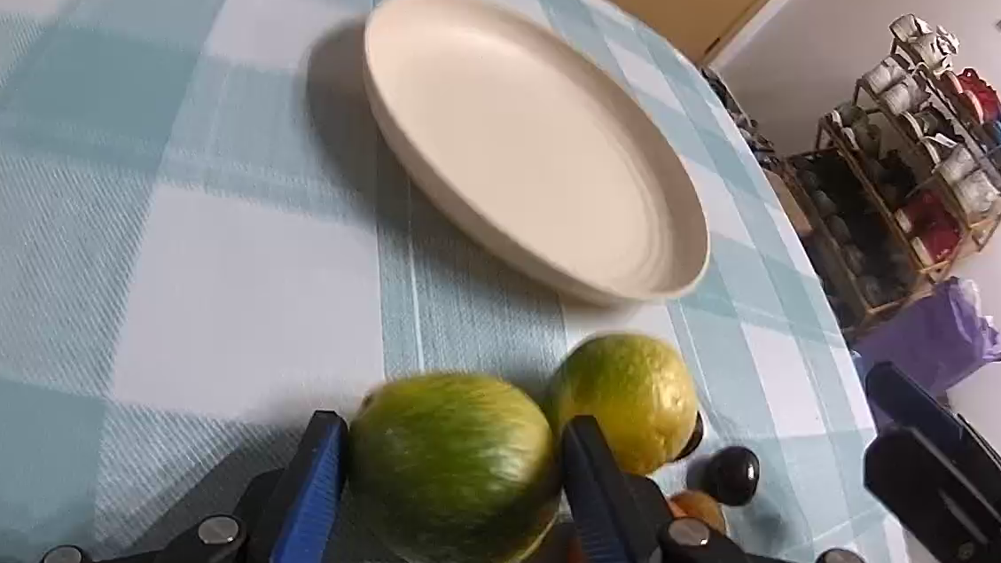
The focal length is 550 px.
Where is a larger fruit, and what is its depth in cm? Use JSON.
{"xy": [450, 456], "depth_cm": 10.8}
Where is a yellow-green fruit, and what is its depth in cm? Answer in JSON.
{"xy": [633, 384], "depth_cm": 15.0}
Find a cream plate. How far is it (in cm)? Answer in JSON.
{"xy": [514, 136], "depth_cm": 26.3}
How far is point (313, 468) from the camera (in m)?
0.099
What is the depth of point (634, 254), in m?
0.261
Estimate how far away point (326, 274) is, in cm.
17.0
